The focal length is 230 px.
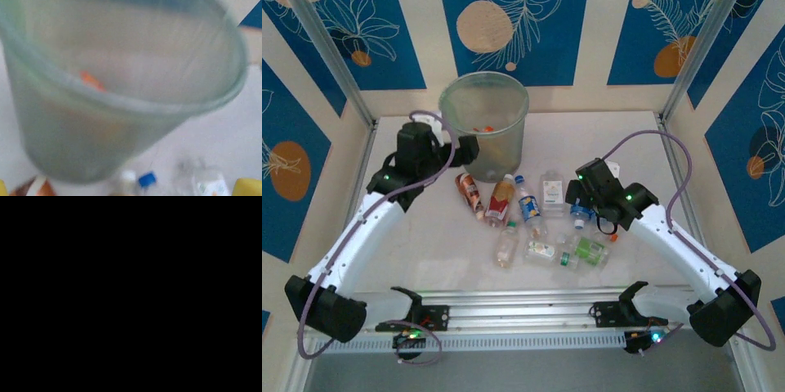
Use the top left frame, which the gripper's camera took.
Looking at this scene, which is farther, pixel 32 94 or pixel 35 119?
pixel 35 119

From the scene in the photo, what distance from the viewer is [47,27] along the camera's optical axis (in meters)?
0.317

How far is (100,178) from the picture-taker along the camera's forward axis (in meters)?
0.363

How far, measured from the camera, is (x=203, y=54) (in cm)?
29.6

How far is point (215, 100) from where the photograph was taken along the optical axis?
184 millimetres

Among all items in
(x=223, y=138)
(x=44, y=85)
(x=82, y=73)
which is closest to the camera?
(x=44, y=85)

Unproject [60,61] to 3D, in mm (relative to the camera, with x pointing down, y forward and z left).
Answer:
(-62, 384, 119)

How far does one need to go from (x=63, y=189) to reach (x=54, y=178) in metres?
0.024

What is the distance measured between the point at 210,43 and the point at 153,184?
243mm

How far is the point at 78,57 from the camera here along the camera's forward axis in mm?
408

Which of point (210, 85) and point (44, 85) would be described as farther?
point (210, 85)

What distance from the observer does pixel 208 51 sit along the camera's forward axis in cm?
28.9

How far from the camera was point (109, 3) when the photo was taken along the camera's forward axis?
1.130 feet

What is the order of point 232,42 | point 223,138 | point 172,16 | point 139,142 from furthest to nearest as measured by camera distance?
point 223,138 > point 172,16 > point 232,42 > point 139,142

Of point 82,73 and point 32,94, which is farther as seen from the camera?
point 82,73

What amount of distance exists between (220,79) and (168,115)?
0.367 feet

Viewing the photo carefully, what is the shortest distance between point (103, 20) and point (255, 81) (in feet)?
1.931

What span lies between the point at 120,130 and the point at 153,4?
0.228 m

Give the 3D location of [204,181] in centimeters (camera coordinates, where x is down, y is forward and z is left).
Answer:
(14.7, 40.6, -12.8)

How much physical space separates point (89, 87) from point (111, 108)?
2.0cm

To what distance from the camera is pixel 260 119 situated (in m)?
0.648

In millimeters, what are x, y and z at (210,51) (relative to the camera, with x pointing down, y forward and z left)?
(-56, 285, -96)

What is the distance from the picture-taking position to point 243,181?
0.289 ft
